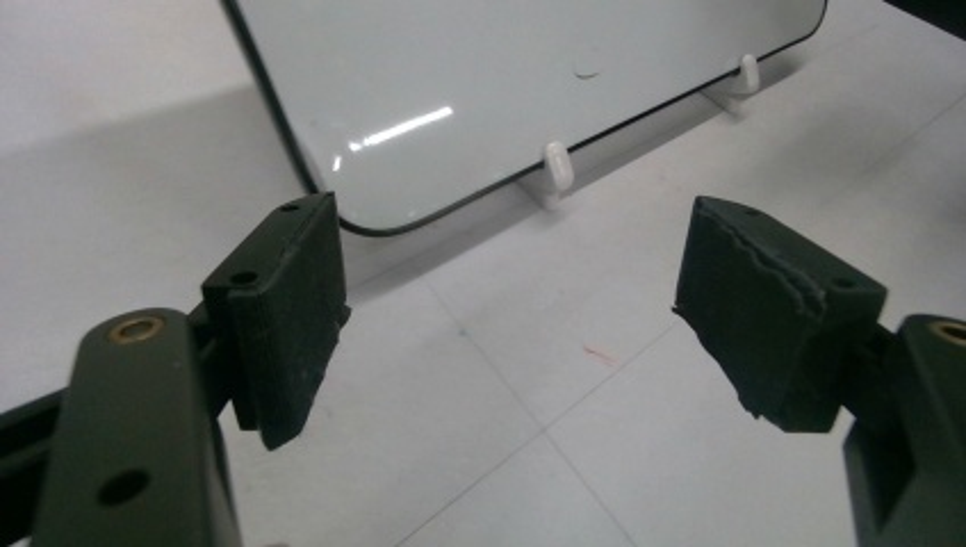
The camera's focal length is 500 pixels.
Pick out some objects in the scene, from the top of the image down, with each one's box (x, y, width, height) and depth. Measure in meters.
1. white glass board: [226, 0, 599, 235]; 0.191 m
2. white plastic hook: [704, 55, 57, 59]; 0.307 m
3. white plastic hook: [522, 141, 52, 69]; 0.239 m

